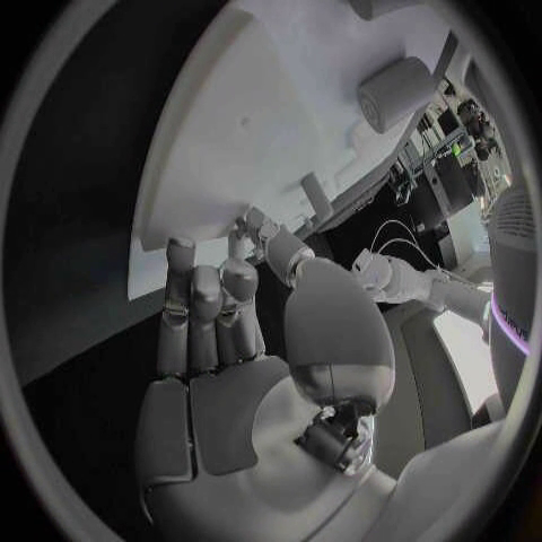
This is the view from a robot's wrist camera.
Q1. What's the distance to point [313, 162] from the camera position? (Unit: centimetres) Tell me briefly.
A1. Seen from the camera, point [313, 162] lies at a depth of 11.4 cm.

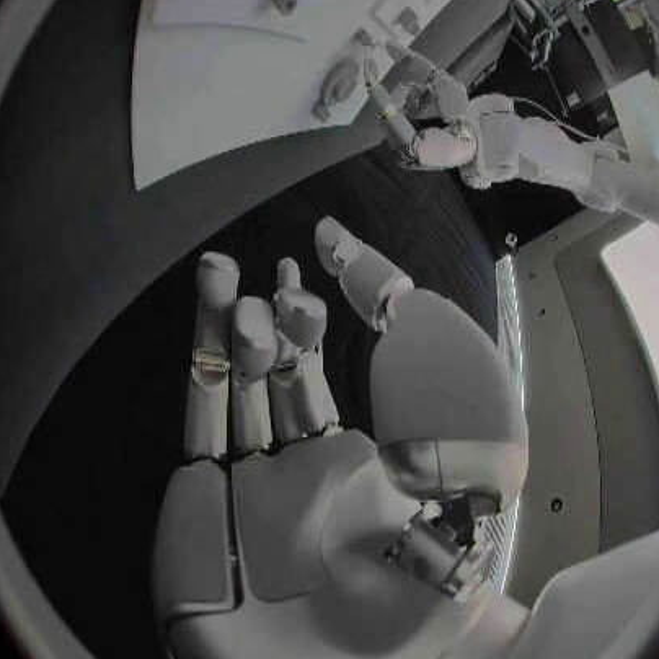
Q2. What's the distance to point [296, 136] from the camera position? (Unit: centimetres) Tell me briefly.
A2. Seen from the camera, point [296, 136] lies at a depth of 27.4 cm.

